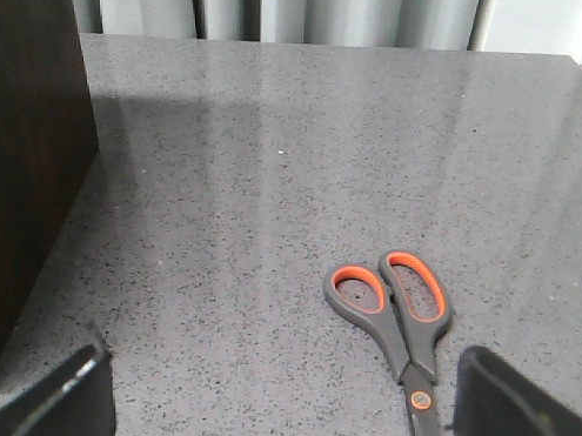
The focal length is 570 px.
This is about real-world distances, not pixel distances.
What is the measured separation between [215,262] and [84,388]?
11.89 inches

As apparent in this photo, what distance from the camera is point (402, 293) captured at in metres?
0.368

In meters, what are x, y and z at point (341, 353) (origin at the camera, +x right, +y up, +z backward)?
(0.030, -0.080, -0.339)

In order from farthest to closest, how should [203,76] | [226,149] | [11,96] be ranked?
[203,76] > [226,149] > [11,96]

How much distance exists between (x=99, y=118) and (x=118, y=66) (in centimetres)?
10.9

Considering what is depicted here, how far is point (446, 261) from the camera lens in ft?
1.330

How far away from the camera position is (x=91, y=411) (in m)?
0.092

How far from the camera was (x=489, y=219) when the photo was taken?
0.446 meters

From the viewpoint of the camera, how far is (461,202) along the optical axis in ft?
1.512

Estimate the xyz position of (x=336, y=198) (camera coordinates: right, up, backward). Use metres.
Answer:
(0.037, 0.016, -0.459)

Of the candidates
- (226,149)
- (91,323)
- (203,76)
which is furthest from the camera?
(203,76)

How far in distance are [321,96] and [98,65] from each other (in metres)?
0.242

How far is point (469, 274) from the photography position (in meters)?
0.397

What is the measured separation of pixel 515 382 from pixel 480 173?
1.390 feet

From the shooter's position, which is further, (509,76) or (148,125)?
(509,76)

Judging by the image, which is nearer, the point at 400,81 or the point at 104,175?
the point at 104,175

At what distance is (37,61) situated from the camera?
0.354 m

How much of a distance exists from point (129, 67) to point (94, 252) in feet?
0.969

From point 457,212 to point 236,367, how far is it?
0.729 ft

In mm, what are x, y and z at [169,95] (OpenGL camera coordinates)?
(-121, 122, -580)

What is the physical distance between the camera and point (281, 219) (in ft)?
1.428

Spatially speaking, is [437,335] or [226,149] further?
[226,149]

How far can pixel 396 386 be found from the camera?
32.3 cm
